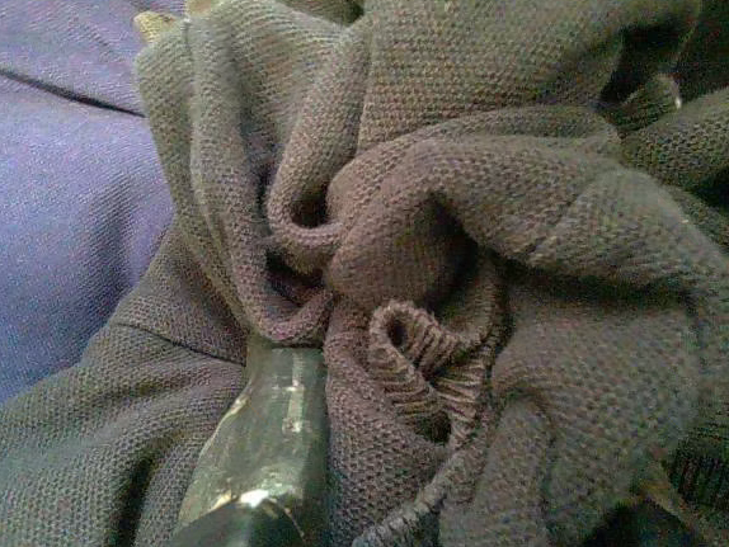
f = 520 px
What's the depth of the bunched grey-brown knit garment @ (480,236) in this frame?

From where the picture was taken, the bunched grey-brown knit garment @ (480,236) is about 5.8 cm away.

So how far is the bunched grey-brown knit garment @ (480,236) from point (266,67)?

As the crow flies, the bunched grey-brown knit garment @ (480,236) to point (266,67) is 4.2 cm.

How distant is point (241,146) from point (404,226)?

A string stretched from point (404,226) to point (241,146) would measure 2.9 cm.

